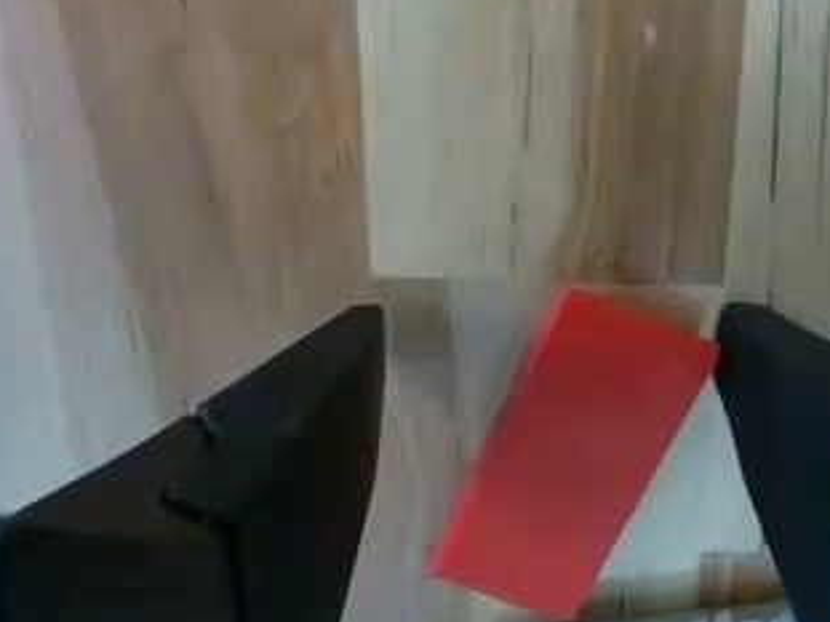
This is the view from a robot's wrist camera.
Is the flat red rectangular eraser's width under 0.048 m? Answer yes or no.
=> Yes.
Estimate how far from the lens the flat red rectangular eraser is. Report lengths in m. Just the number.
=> 0.101
